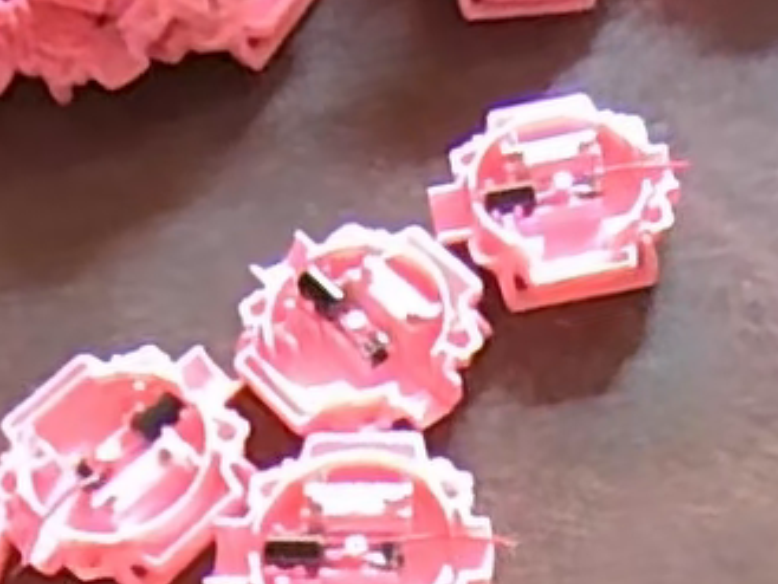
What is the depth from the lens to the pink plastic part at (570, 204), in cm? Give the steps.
Edges: (428, 196), (680, 196)
Actual size parallel to the image plane: about 5.9 cm
Size in the image = 680 - 428 = 252 px
Focal length: about 1380 px
Depth = focal length * actual size / size in the image = 1380 * 5.9 / 252 = 32.3 cm
